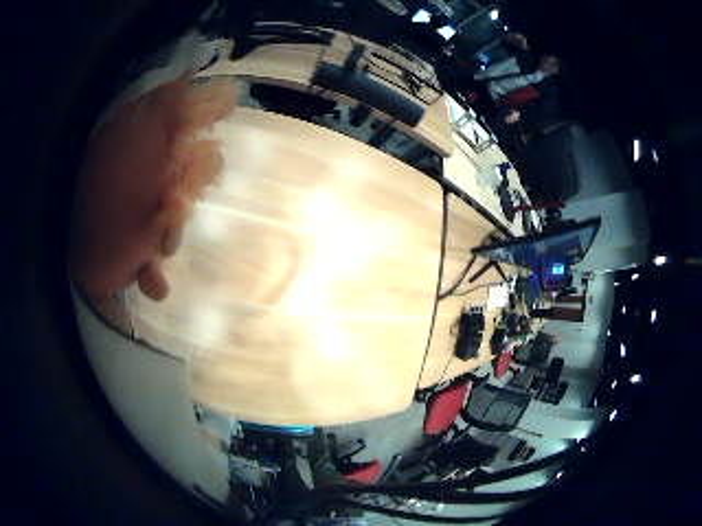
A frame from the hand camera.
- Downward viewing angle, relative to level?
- Roughly 71°
